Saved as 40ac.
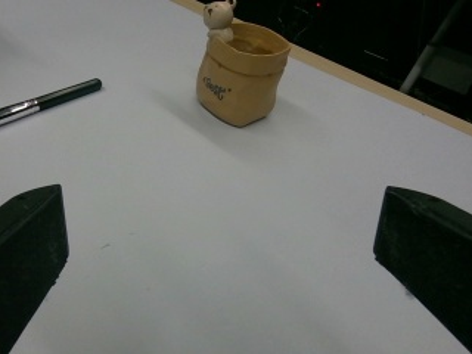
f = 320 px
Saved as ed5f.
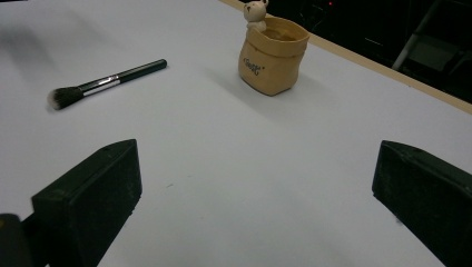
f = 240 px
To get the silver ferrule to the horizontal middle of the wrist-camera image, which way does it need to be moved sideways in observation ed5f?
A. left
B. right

B

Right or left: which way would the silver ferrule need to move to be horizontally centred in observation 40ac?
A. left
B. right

B

